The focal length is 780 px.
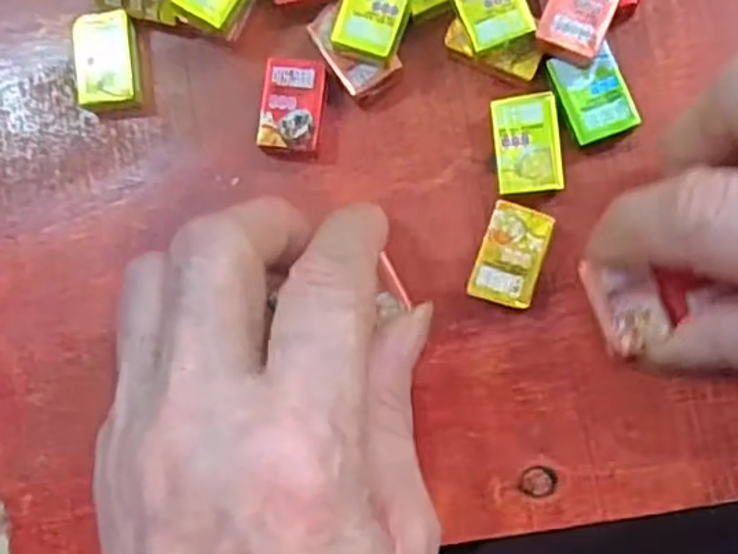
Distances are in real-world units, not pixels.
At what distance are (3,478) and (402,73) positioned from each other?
158mm

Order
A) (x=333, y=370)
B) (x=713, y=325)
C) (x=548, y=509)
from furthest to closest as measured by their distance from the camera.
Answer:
(x=548, y=509) > (x=713, y=325) > (x=333, y=370)

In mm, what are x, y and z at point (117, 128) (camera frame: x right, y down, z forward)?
(-73, -43, 228)

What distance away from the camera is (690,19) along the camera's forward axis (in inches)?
8.25

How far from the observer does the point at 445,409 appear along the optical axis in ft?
0.682

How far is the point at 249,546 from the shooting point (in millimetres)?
145

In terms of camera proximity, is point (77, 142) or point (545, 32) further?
point (77, 142)

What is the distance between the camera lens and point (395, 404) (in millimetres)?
190

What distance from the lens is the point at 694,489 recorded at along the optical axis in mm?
200

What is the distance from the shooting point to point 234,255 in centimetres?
16.8

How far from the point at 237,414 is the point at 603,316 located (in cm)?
9.9

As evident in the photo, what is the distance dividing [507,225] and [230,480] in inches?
3.88

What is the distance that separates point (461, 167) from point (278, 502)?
109mm

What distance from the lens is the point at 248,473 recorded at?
146mm

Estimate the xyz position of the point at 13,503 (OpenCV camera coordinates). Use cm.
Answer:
(-9.9, 6.3, 21.8)

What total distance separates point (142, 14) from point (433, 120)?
0.087 m

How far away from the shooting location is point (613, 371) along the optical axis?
0.673 feet

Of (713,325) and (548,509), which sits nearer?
(713,325)

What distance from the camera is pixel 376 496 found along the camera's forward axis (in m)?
0.173

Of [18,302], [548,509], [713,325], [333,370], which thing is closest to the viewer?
[333,370]

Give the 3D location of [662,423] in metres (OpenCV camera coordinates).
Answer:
(0.076, 0.038, 0.202)

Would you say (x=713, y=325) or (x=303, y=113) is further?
(x=303, y=113)

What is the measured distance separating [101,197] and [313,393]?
10.9 centimetres
